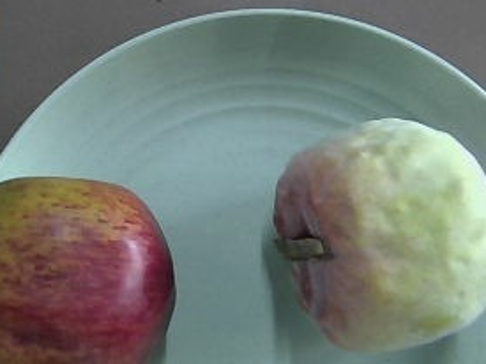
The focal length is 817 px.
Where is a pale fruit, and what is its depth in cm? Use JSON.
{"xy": [398, 234], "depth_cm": 25.1}
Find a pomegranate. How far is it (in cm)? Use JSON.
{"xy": [62, 279], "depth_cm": 25.1}
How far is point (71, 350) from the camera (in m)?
0.252
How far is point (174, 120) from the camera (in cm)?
33.1
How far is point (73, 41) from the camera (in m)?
0.353
